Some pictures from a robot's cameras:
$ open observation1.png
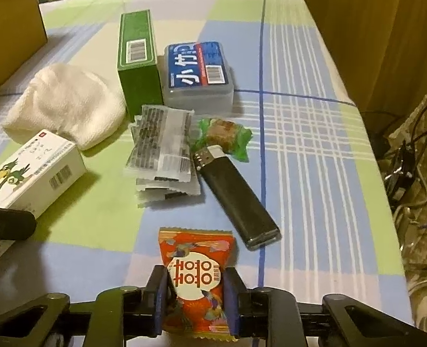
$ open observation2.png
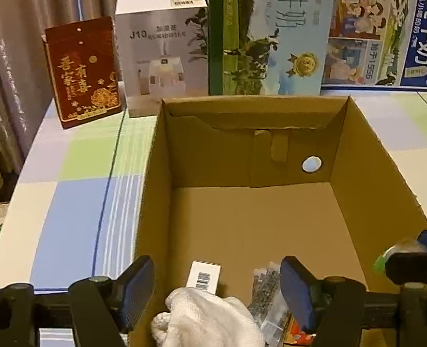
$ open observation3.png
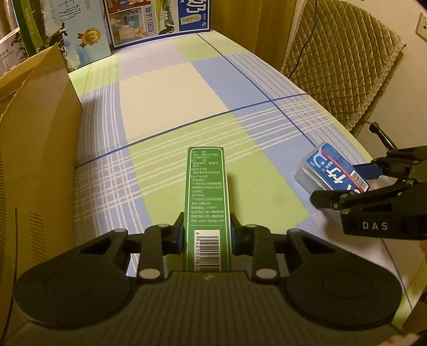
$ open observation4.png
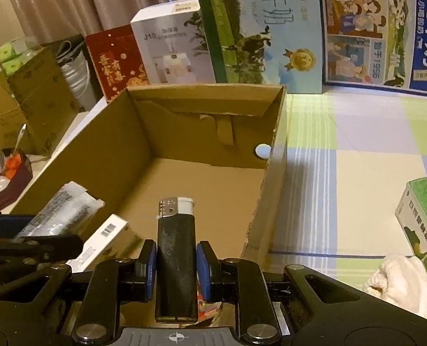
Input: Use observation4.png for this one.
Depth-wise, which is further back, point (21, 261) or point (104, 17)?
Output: Point (104, 17).
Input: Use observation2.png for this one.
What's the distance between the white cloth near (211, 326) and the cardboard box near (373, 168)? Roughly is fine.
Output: Approx. 216 mm.
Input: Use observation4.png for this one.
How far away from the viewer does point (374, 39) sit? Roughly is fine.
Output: Approx. 436 mm.
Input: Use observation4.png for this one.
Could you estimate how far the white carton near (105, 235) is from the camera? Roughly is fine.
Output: Approx. 302 mm.
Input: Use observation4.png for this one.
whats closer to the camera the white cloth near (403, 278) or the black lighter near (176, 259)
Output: The black lighter.
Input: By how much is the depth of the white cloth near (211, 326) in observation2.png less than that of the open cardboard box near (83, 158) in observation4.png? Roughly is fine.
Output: 90 mm.
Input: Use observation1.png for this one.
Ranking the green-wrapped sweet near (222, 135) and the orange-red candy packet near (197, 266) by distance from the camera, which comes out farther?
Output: The green-wrapped sweet.
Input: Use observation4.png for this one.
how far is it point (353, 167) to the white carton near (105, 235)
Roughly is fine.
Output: Approx. 333 mm.
